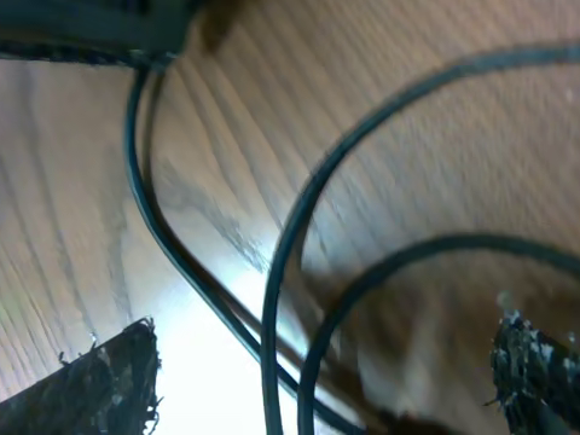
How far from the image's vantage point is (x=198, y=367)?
14.1 cm

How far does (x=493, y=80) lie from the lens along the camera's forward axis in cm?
10.9

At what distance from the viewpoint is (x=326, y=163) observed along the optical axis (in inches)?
4.94

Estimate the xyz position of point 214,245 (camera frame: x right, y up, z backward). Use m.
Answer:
(-0.026, -0.010, -0.139)

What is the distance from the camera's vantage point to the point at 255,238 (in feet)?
0.44

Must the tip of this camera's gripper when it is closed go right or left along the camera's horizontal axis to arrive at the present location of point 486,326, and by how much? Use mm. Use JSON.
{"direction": "right", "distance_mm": 50}

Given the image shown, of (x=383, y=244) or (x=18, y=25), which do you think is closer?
(x=18, y=25)

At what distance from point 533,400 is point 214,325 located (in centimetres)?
9.8

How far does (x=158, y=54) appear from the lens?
126 millimetres

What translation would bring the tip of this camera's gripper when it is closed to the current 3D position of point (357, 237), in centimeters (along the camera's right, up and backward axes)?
(1.5, 2.8, -2.7)

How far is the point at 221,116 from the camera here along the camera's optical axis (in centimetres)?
13.8

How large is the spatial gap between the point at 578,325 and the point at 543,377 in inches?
1.61

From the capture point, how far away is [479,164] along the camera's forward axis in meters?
0.11

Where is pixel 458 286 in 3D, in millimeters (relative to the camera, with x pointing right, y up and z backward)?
(50, -20, -112)

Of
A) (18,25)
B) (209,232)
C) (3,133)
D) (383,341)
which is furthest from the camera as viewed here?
(3,133)

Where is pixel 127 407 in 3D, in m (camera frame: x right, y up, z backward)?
(-0.035, -0.041, -0.087)

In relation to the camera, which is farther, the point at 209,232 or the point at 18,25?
the point at 209,232

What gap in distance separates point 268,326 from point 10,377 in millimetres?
121

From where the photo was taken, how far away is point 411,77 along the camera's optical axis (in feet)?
0.38

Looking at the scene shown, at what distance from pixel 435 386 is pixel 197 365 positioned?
0.08 meters

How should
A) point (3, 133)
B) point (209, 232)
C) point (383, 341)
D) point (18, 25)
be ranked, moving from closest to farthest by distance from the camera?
point (18, 25)
point (383, 341)
point (209, 232)
point (3, 133)

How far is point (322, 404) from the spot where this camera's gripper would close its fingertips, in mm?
40

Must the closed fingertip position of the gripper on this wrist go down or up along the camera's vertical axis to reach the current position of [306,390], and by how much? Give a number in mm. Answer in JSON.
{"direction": "down", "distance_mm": 21}

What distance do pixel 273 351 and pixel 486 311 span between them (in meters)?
0.07

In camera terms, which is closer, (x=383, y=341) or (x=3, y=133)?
(x=383, y=341)

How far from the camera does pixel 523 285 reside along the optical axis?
0.11 metres

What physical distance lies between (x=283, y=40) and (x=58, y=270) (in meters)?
0.12
